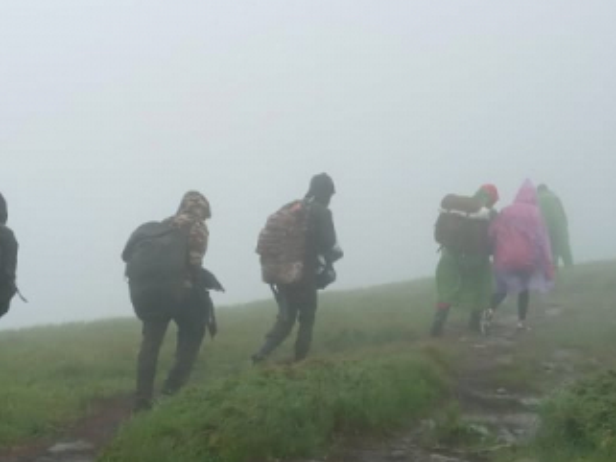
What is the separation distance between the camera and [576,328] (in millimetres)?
17259

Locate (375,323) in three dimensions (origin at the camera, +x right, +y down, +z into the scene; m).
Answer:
(1.12, 1.57, 18.43)

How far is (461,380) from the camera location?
13.3 metres

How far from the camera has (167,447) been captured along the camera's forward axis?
9375mm

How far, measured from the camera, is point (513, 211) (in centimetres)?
1702

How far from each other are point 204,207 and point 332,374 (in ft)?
8.92

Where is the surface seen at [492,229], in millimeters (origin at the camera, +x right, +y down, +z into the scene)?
(2796, -5, 16900)

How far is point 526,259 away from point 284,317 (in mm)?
4305

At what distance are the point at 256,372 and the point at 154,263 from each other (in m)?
1.67

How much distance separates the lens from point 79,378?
48.1 feet

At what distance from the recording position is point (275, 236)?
1402 centimetres

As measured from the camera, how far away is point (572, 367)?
45.9ft

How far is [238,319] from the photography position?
819 inches

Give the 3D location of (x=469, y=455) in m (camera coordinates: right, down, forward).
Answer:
(1.47, 2.06, 9.97)

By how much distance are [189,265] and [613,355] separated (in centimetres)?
605

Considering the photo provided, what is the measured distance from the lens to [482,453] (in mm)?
9975

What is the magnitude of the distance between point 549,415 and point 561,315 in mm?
9778
